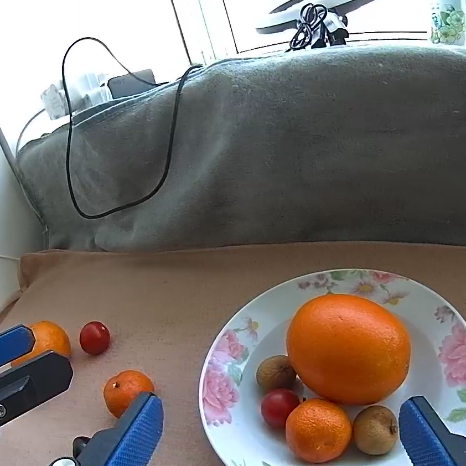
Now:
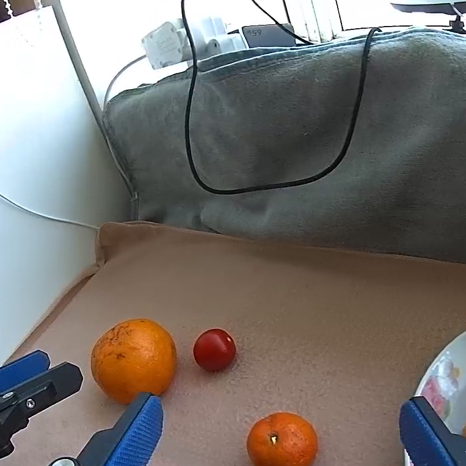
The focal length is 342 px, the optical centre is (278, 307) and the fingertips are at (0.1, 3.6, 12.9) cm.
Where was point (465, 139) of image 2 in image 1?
[248, 142]
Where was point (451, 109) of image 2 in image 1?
[235, 121]
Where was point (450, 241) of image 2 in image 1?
[264, 225]
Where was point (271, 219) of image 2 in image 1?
[137, 234]
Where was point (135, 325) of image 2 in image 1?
[37, 324]
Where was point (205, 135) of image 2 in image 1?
[84, 174]
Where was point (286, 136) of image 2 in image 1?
[135, 166]
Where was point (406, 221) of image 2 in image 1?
[227, 217]
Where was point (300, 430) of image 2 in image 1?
[135, 379]
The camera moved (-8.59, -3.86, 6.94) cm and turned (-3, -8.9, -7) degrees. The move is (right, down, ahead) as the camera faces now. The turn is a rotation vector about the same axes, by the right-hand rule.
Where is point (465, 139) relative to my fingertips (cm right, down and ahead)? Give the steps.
Same point in image 1: (248, 142)
Lens distortion: too large to triangulate
Estimated depth ~ 17.4 cm
Right of the camera ~ 11.9 cm
Down from the camera ~ -10.6 cm
Offset = (right, down, depth) - fingertips = (11.9, -10.6, 17.4) - (0.1, 3.6, 12.9) = (11.8, -14.2, 4.5) cm
Between the fingers? no
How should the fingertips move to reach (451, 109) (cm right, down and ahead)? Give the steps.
Same point in image 1: (235, 121)
Lens distortion: too large to triangulate
Estimated depth ~ 16.7 cm
Right of the camera ~ 10.9 cm
Down from the camera ~ -12.4 cm
Offset = (right, down, depth) - fingertips = (10.9, -12.4, 16.7) - (0.1, 3.6, 12.9) = (10.8, -16.0, 3.8) cm
Between the fingers? no
